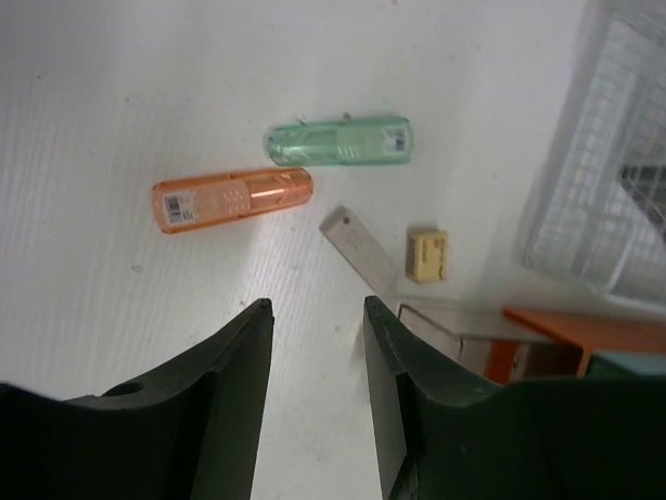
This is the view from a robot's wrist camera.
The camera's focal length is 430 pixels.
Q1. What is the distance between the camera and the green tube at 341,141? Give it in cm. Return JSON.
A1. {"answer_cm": 23.7}

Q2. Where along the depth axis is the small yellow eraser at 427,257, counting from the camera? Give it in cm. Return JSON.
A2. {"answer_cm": 26.9}

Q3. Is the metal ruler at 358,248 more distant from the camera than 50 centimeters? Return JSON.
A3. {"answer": false}

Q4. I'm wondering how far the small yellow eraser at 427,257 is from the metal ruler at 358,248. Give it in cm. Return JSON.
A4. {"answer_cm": 4.7}

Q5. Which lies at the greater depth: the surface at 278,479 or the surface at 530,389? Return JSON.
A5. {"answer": "surface at 278,479"}

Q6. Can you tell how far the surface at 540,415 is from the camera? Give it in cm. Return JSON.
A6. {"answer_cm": 3.2}

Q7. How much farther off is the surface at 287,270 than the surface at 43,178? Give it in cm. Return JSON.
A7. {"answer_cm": 5.0}

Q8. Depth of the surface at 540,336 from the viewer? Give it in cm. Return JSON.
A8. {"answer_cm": 27.3}

